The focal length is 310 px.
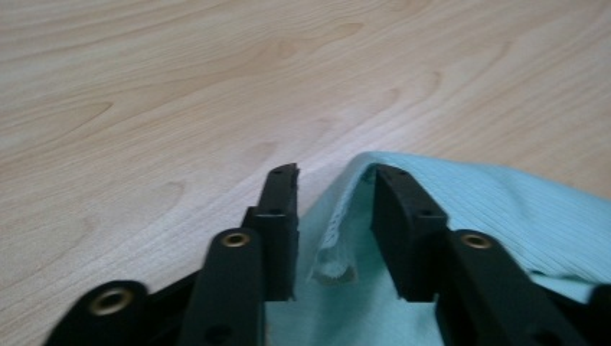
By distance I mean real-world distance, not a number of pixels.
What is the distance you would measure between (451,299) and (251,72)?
162 millimetres

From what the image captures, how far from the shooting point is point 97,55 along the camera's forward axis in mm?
183

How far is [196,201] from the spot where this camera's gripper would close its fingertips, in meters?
0.072

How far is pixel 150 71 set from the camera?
18.1 cm

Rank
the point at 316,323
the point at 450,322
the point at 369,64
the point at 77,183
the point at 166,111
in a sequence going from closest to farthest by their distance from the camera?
the point at 450,322 < the point at 316,323 < the point at 77,183 < the point at 166,111 < the point at 369,64

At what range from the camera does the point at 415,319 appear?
10.3 centimetres

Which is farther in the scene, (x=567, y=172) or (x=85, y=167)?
(x=567, y=172)

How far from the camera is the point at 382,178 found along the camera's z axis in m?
0.092

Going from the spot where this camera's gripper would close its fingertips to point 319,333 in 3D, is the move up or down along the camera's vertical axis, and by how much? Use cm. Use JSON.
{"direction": "down", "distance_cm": 4.3}

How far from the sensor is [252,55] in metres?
0.193

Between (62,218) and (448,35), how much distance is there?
25.1 cm

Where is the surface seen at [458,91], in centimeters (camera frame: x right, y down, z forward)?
(9.5, -5.1, 19.4)

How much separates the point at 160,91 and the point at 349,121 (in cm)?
10.8

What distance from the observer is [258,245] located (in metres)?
0.068

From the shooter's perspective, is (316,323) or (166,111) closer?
(316,323)

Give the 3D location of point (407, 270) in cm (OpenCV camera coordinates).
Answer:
(2.4, 2.3, 7.3)

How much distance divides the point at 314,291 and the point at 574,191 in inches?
5.14

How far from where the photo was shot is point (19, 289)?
128 mm

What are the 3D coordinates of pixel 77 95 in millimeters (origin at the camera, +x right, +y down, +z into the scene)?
(-125, -43, 170)

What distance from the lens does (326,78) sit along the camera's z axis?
0.190m

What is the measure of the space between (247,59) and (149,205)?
102 mm

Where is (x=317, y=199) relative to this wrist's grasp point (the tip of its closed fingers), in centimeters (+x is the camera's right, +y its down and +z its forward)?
(-0.4, 0.6, 4.2)

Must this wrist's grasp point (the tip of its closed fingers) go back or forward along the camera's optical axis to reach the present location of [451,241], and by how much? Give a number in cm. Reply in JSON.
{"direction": "back", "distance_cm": 4.7}

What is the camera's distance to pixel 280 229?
7.5cm

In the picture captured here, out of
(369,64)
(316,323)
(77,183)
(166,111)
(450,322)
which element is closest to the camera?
(450,322)

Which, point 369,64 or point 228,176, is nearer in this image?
point 228,176
